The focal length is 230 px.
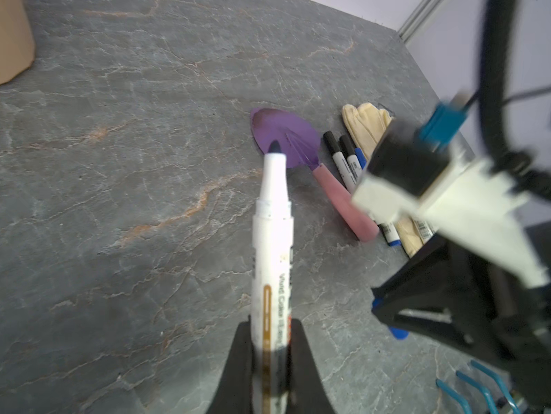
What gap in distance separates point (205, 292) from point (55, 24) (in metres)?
0.31

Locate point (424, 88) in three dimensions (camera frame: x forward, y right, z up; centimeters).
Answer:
(56.4, 35.1, 26.1)

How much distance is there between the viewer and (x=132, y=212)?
19.9cm

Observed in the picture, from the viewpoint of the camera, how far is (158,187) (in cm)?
21.7

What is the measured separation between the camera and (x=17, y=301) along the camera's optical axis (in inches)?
5.86

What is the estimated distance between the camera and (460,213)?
12.1 cm

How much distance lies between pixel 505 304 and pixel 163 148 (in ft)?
0.89

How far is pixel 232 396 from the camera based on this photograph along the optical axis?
0.199ft

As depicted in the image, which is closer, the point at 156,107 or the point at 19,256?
the point at 19,256

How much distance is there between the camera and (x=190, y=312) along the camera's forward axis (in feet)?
0.62

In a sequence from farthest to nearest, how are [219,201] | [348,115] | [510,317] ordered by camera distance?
[348,115]
[219,201]
[510,317]

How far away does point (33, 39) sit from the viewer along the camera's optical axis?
0.731 feet

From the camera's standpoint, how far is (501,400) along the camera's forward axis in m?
0.28

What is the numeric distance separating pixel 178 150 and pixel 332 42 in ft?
1.35

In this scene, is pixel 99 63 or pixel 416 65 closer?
pixel 99 63

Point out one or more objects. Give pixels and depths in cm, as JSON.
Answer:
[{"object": "uncapped pen", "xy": [272, 229], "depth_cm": 7.1}]

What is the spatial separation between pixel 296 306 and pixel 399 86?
1.656 ft

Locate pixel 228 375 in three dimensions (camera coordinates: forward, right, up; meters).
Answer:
(0.067, -0.014, -0.046)
